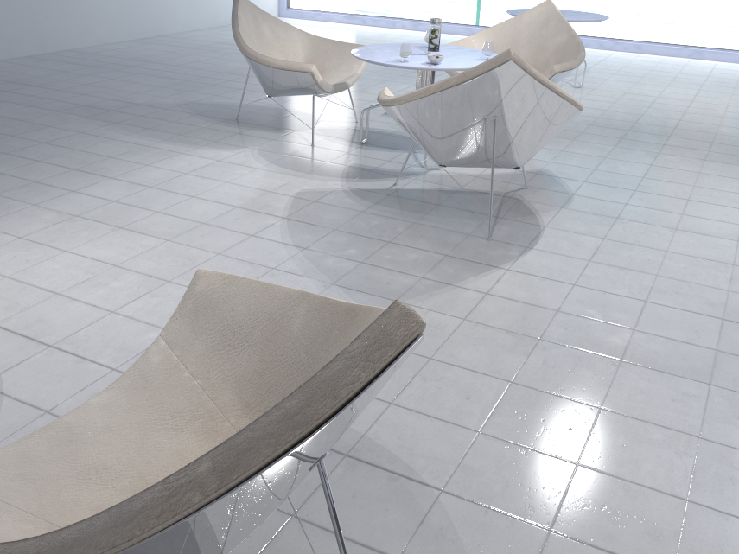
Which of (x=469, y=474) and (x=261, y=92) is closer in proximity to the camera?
(x=469, y=474)

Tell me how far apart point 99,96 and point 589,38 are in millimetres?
5466

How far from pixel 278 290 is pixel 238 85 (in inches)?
180

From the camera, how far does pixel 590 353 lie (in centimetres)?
238

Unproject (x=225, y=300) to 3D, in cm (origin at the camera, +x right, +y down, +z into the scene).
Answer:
(-31, 5, 163)

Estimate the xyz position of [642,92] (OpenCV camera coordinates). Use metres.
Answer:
(2.19, -1.48, 6.26)

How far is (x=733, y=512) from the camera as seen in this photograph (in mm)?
1755

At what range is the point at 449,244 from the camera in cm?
313

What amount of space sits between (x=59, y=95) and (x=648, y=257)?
4129mm

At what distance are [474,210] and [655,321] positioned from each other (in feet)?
3.72

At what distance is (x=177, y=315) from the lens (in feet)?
5.39

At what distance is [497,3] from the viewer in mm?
10348

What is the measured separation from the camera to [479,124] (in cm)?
316

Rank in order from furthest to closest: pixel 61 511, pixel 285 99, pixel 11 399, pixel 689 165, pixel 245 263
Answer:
pixel 285 99
pixel 689 165
pixel 245 263
pixel 11 399
pixel 61 511

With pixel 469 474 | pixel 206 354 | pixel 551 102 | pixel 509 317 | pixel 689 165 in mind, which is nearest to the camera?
pixel 206 354

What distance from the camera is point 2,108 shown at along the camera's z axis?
489 centimetres

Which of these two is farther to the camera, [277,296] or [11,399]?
[11,399]

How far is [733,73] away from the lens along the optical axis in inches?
287

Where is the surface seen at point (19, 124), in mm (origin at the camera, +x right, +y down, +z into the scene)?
(-2112, -923, 4555)

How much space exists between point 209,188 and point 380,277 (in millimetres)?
1222

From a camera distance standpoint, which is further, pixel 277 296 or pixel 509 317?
pixel 509 317

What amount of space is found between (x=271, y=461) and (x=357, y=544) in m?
0.79

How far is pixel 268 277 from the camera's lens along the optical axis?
276cm
